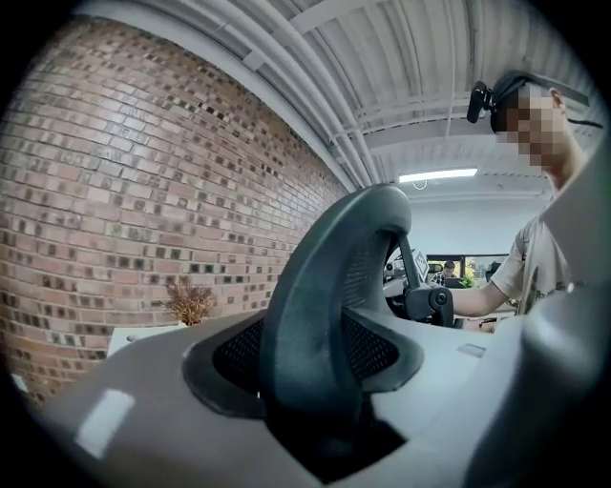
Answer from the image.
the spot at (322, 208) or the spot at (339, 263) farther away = The spot at (322, 208)
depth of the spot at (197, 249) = 62 centimeters
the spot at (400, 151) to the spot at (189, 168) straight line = 284 centimeters
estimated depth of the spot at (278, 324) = 7 centimeters
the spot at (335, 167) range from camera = 200 centimeters
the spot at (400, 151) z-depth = 193 centimeters
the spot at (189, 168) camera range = 56 centimeters
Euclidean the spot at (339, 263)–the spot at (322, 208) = 164 centimeters
